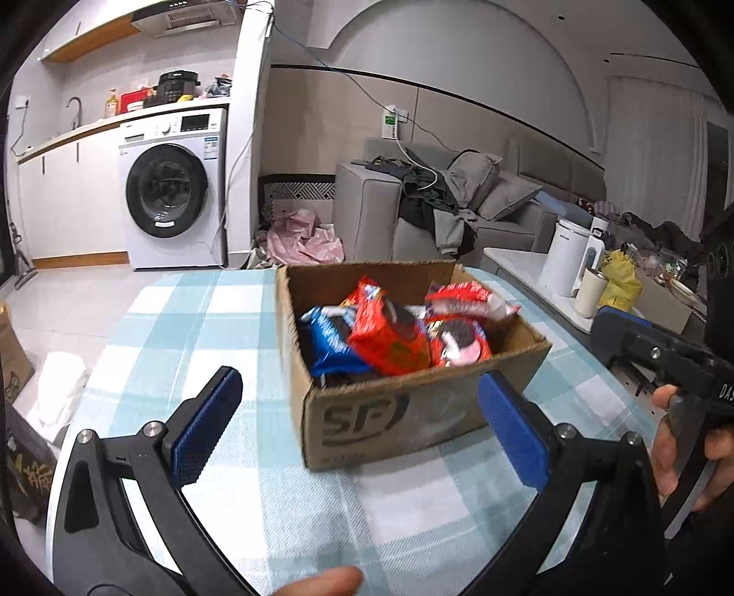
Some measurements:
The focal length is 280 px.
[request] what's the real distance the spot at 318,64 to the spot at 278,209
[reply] 4.4 ft
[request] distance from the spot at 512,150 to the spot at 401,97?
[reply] 4.5 ft
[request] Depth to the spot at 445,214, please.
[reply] 5.1 ft
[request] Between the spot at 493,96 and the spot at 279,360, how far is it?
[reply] 10.6 ft
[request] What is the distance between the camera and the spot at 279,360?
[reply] 1.2 ft
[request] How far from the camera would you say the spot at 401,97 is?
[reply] 7.0 ft
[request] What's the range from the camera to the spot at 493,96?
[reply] 7.3 ft
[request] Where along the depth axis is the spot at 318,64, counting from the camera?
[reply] 5.9 ft
